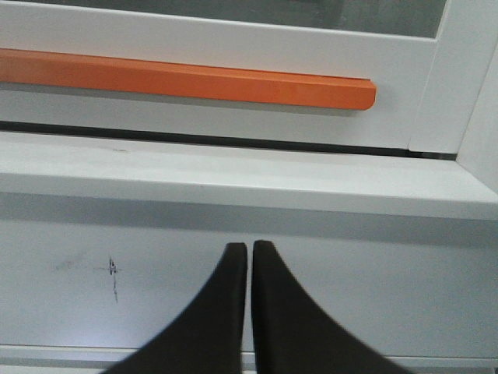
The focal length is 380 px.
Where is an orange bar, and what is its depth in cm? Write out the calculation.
Pixel: (21, 66)
Edges: (186, 95), (188, 64)
Apparent span = √((188 - 186)² + (95 - 64)²) = 31 px
True span ≈ 2.7 cm
Distance = focal length · true span / apparent span = 380 · 2.7 / 31 = 33.1 cm
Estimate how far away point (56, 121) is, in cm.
34.7
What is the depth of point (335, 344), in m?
0.067
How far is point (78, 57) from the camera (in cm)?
31.8
